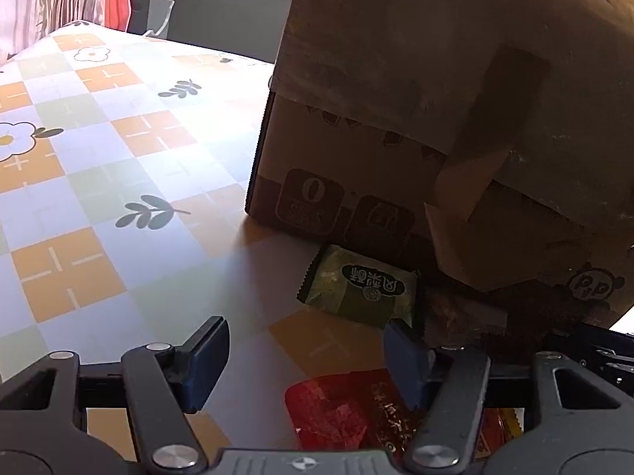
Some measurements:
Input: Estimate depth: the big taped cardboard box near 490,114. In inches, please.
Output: 7.9 in.
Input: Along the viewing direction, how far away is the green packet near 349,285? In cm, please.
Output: 25.2 cm.
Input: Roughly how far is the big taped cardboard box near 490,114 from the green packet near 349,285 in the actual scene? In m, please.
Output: 0.122 m.
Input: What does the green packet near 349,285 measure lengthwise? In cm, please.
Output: 6.5 cm.
